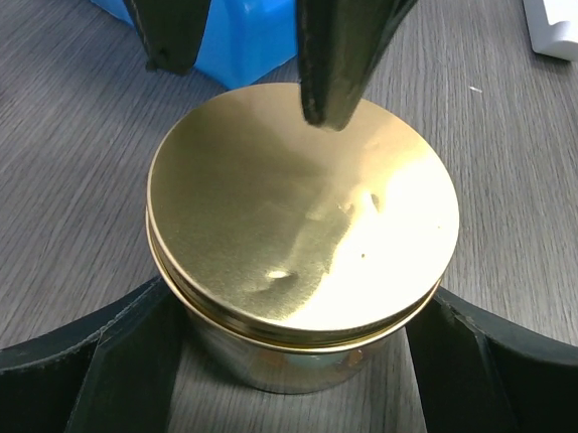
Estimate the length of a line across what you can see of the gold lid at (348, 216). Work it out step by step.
Real span ~ 7.7 cm
Endpoints: (147, 203), (458, 224)
Span in the image = sqrt((458 - 147)**2 + (224 - 203)**2) = 312 px
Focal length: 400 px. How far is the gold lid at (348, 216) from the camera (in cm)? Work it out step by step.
Distance = focal length * real span / span in the image = 400 * 7.7 / 312 = 9.9 cm
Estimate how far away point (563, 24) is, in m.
0.26
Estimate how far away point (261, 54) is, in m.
0.18
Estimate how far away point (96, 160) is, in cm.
18.2
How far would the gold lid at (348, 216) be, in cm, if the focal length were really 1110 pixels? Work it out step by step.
Distance = focal length * real span / span in the image = 1110 * 7.7 / 312 = 27.4 cm
